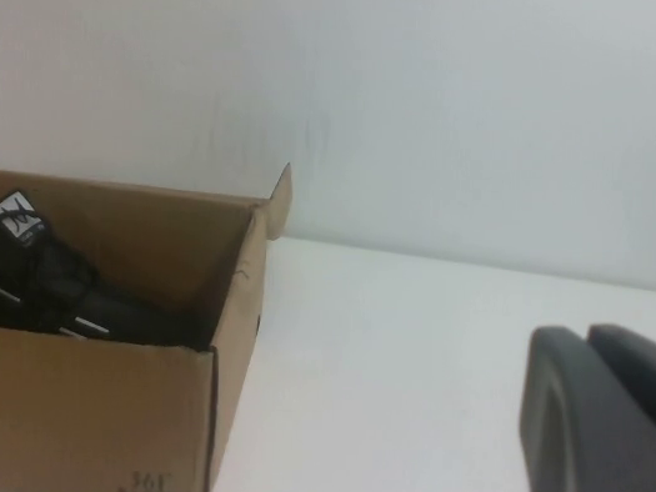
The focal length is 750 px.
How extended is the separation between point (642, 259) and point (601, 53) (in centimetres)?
23.4

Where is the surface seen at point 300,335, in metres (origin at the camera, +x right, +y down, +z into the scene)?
(-0.025, 0.080, 0.668)

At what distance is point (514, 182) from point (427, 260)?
12.4 centimetres

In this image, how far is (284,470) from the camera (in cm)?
51.5

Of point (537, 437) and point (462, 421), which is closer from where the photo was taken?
point (537, 437)

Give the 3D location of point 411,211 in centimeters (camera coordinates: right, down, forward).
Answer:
(9.2, -3.8, 83.3)

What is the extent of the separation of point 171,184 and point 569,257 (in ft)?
1.468

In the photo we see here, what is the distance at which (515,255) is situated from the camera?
0.844 meters

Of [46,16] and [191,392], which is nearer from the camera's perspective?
[191,392]

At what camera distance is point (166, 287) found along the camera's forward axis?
24.95 inches

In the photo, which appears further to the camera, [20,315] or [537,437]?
[20,315]

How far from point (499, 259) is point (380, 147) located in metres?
0.186

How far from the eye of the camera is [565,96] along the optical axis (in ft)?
2.486

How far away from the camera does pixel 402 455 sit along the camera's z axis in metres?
0.545

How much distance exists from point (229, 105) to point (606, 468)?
0.747 meters

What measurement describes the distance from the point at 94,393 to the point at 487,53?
51.0cm

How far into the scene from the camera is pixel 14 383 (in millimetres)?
421

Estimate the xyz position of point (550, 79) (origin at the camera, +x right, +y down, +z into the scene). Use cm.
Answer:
(21.7, -16.4, 75.0)

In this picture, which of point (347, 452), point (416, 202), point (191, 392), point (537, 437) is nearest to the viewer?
point (537, 437)

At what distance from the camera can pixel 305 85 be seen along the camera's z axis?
774 millimetres

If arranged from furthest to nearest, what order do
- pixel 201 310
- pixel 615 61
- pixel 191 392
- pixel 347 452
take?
pixel 615 61, pixel 201 310, pixel 347 452, pixel 191 392

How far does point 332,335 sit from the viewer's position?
2.216 ft

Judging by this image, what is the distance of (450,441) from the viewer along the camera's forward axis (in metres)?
0.567
